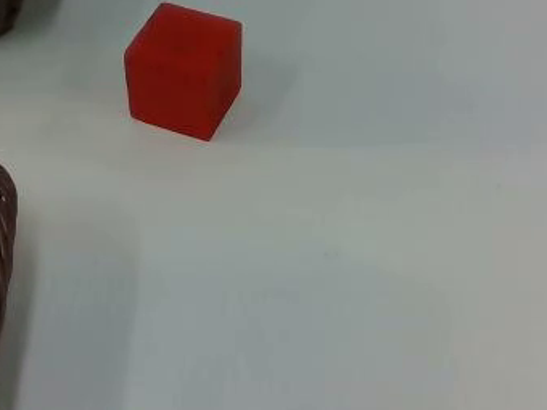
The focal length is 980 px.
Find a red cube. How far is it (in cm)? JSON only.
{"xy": [184, 60], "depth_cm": 51.3}
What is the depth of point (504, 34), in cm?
58.8
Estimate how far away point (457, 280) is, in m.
0.47
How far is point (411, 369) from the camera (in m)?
0.44
